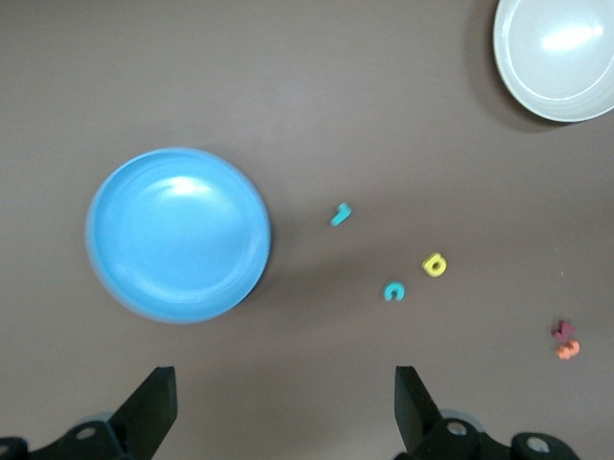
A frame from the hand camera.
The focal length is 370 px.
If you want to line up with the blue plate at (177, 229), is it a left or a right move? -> Left.
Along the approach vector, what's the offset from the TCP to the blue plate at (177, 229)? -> Roughly 27.1 cm.
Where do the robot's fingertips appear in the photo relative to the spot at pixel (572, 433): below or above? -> Above.
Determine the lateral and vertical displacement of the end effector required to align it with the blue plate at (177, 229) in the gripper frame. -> Left: 14.3 cm and up: 4.4 cm.
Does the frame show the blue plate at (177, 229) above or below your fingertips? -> Above.
